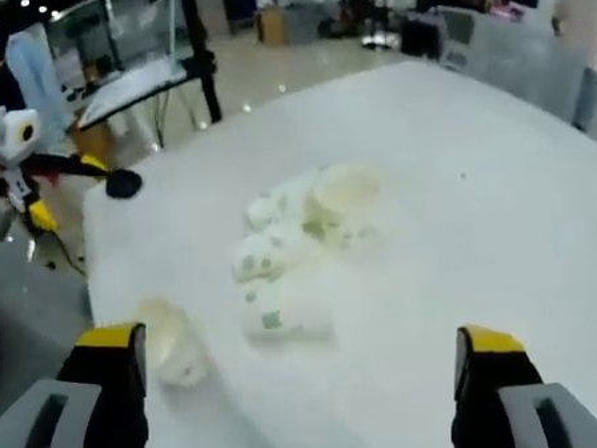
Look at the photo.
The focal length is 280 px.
The distance from the black stand at (193, 14) to the lone cup at (172, 343) is 71 centimetres.
Relative to the camera, the lone cup at (172, 343) sits at a depth of 19 centimetres.
Of pixel (232, 96) and the black stand at (193, 14), the one nearer the lens is the black stand at (193, 14).
